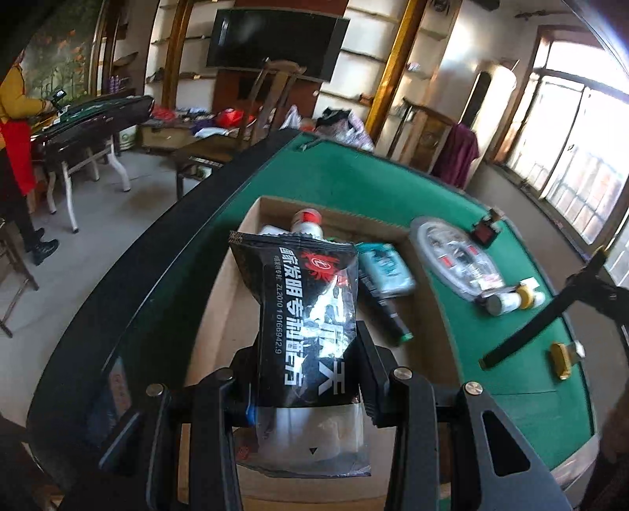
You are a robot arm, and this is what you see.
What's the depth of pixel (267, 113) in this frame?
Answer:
95.4 centimeters, roughly.
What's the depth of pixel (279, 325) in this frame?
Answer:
9.1 centimeters, roughly.
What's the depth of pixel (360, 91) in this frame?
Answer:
174.5 centimeters, roughly.
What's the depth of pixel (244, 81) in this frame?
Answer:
175.0 centimeters, roughly.
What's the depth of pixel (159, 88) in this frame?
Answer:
169.5 centimeters, roughly.
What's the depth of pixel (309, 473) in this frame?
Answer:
6.8 centimeters, roughly.
